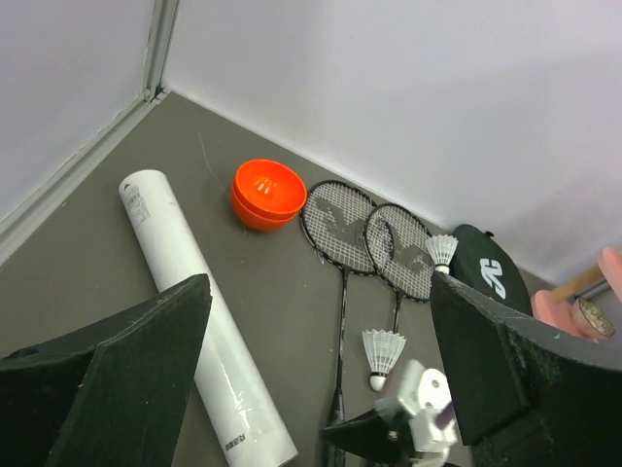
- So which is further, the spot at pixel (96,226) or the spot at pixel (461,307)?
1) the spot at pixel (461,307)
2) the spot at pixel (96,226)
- 2)
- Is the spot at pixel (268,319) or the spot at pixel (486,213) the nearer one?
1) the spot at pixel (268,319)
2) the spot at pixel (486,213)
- 1)
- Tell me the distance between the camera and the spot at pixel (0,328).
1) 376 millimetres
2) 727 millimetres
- 1)
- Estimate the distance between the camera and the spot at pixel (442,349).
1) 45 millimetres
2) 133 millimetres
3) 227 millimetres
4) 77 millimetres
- 2)
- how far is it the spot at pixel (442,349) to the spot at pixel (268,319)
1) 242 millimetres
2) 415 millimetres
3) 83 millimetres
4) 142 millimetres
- 2)
